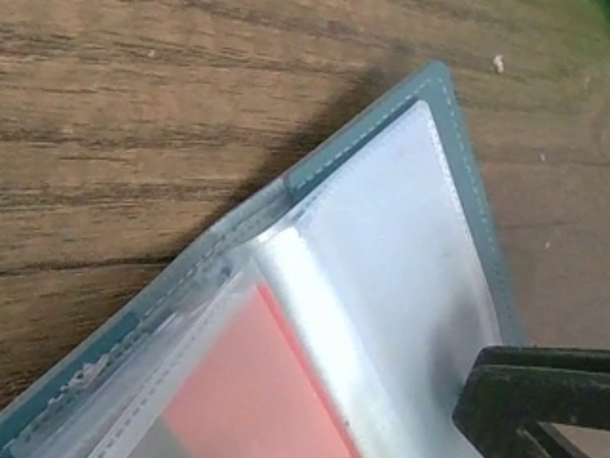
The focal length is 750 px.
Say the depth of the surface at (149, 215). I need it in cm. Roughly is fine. Roughly 13 centimetres from the viewpoint.
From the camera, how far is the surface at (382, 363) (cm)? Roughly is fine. Approximately 16 centimetres.
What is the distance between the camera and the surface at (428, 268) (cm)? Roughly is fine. I'd say 17 centimetres.
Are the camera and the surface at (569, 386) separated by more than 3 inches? yes
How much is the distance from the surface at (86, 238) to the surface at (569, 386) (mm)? Roughly 100 millimetres.
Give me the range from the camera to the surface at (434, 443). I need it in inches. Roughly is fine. It's 7 inches away.
